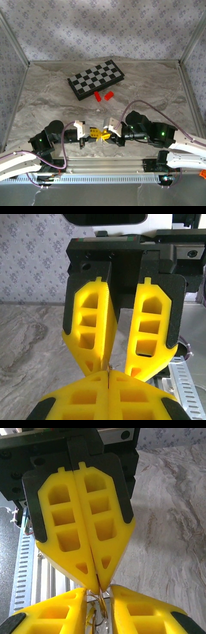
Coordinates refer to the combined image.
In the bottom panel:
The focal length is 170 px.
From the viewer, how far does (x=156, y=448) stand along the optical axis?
69.8cm

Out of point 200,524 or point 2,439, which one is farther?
point 200,524

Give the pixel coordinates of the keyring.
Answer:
(102, 606)

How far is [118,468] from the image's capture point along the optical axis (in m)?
0.089

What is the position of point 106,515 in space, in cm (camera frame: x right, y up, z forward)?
(0.2, 0.8, 8.5)

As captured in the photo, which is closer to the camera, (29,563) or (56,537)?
(56,537)

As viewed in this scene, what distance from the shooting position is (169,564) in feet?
1.209

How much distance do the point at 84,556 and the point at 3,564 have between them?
1.190ft

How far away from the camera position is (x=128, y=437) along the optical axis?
0.376ft

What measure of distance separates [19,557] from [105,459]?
35.8 centimetres

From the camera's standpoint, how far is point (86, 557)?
0.081 meters

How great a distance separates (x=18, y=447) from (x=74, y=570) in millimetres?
72

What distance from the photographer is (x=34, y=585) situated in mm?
339

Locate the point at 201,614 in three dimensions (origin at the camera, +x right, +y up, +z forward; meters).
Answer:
(0.182, -0.154, 0.312)

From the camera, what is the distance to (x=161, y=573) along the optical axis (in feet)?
1.171

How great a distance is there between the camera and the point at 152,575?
35.4 centimetres

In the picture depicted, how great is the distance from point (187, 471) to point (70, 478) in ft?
1.895

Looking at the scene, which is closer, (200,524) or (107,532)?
(107,532)
